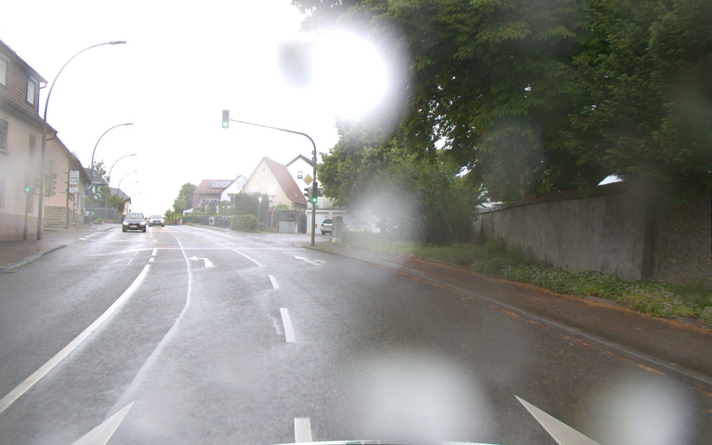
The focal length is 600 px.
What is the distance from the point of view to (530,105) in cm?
1162

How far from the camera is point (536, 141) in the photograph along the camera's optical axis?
1355 centimetres

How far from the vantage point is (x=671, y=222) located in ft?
38.4

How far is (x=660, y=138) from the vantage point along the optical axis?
966 cm

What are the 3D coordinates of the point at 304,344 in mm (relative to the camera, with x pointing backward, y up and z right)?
(-7310, -1460, -698)

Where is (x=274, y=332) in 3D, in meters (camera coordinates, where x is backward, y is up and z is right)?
(-8.05, -1.45, -1.18)

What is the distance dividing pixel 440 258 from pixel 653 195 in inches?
348

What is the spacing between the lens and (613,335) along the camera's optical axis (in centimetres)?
750

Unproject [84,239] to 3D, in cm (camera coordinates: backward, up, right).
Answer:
(-3183, -105, -1474)

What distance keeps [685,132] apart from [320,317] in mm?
6166

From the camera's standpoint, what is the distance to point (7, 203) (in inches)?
1084

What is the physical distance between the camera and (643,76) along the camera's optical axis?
1009 cm

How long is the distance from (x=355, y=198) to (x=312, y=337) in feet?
91.8

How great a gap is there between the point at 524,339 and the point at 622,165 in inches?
199

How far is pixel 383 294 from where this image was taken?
476 inches

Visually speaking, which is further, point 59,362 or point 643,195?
point 643,195

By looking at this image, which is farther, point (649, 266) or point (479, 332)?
point (649, 266)

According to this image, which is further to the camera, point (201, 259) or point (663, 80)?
point (201, 259)

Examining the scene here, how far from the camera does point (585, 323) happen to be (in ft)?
27.7

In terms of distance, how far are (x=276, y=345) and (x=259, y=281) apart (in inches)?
275

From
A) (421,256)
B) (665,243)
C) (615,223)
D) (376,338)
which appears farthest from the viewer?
(421,256)

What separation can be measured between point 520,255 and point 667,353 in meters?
10.4

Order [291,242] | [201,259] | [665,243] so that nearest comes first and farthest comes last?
[665,243], [201,259], [291,242]
